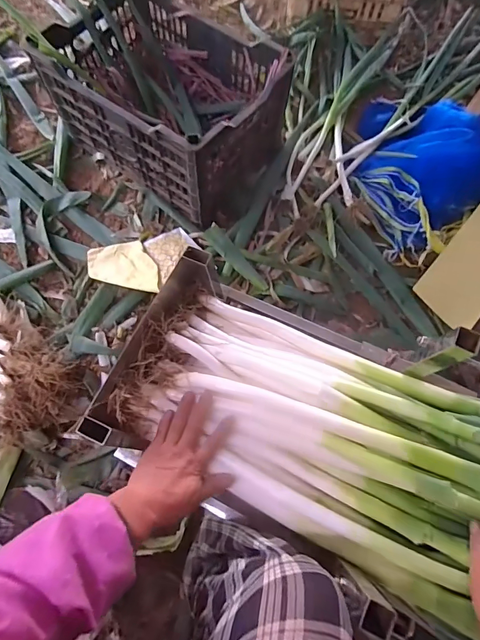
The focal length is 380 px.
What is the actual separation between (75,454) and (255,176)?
2.452ft

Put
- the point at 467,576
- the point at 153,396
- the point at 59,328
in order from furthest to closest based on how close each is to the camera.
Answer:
the point at 59,328 > the point at 153,396 > the point at 467,576

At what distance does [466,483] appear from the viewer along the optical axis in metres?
0.45

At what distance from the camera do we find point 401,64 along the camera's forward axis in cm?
110.4

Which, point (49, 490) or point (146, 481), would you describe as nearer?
point (146, 481)

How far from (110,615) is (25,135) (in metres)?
1.09

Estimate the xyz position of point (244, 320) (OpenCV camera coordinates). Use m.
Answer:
(0.007, 0.001, 0.623)

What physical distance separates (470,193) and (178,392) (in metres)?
0.81

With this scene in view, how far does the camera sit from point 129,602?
0.70 metres

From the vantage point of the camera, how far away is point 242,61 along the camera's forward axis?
32.90 inches

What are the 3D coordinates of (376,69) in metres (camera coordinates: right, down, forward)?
(0.376, -0.688, 1.022)

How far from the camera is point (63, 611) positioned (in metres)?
0.33

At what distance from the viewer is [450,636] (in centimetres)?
43.4

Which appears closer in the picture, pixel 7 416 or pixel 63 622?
pixel 63 622

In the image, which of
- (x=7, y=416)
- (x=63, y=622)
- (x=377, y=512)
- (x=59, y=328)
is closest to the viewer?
(x=63, y=622)

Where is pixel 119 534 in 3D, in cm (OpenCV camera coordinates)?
(-11.8, 21.0, 38.2)

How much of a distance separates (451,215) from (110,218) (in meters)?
0.80

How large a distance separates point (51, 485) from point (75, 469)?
0.07 metres

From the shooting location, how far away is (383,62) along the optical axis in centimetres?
104.5

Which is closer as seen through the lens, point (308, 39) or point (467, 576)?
point (467, 576)

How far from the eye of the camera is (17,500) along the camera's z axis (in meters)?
0.72

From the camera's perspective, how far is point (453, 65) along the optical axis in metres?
1.07

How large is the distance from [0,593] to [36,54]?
0.88 metres
